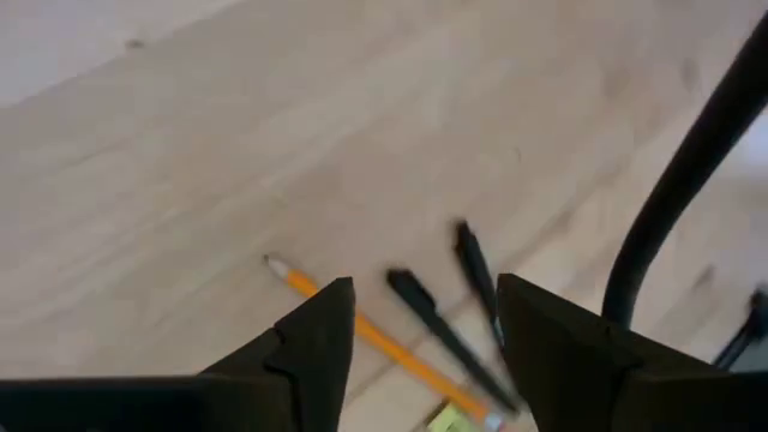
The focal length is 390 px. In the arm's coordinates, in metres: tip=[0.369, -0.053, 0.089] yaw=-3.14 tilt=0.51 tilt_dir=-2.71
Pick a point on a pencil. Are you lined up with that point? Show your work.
Pencil: pixel (294, 277)
Going straight down, the gripper lands at: (322, 235)
Error right in the image ≈ -0.015 m
Error up in the image ≈ -0.019 m
Image right, in the arm's axes = (cos(yaw), sin(yaw)) = (cos(-3.14), sin(-3.14)) = (-1.000, -0.002)
Image up, in the arm's axes = (-sin(yaw), cos(yaw)) = (0.002, -1.000)
Move = error right × image right + error up × image up = -0.015 × (-1.000, -0.002) + (-0.019) × (0.002, -1.000) = (0.015, 0.019) m
Target = tip + move = (0.369, -0.053) + (0.015, 0.019) = (0.384, -0.034) m
Length of the move = √(0.015² + 0.019²) = 0.024 m
Lined up (within 0.02 m)? 0.024 ≥ 0.02, so no
